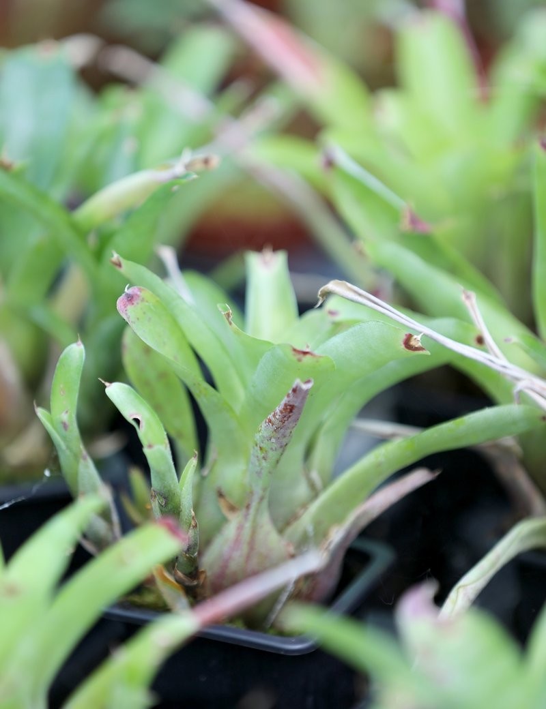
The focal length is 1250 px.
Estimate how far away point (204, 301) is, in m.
0.382
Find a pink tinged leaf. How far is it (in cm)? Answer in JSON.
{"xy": [253, 519], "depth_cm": 34.2}
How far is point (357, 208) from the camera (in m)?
0.432
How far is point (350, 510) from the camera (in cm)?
35.6
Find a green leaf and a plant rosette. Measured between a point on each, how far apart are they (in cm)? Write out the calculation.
Green leaf: pixel (404, 457), depth: about 34.4 cm
Plant rosette: pixel (254, 425), depth: about 34.0 cm
Offset in the image plane: about 4.2 cm
Depth offset = 34.4 - 34.0 = 0.4 cm
Total distance = sqrt(offset in the image plane^2 + depth offset^2) = sqrt(4.2^2 + 0.4^2) = 4.2 cm
